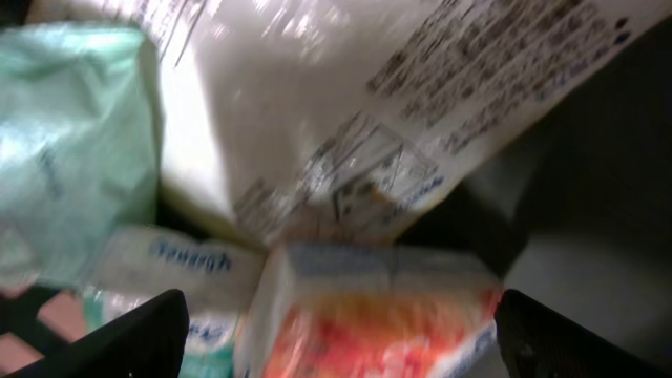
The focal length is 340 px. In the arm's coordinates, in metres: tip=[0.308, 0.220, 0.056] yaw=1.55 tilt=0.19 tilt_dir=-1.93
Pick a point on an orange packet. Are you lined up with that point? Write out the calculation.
Orange packet: at (379, 309)
Spot straight below the gripper: (335, 310)
Error right in the picture ≈ 0.013 m
Error up in the picture ≈ 0.009 m
Picture right, in the arm's axes = (cos(yaw), sin(yaw)) = (cos(1.55), sin(1.55)) = (0.021, 1.000)
Picture up, in the arm's axes = (-sin(yaw), cos(yaw)) = (-1.000, 0.021)
Move = error right · picture right + error up · picture up = 0.013 · (0.021, 1.000) + 0.009 · (-1.000, 0.021) = (-0.009, 0.013) m
Goal = tip + move = (0.308, 0.220) + (-0.009, 0.013) = (0.299, 0.233) m
Distance to move = √((-0.009)² + 0.013²) = 0.016 m
Lined up (within 0.02 m)? 0.016 < 0.02, so yes
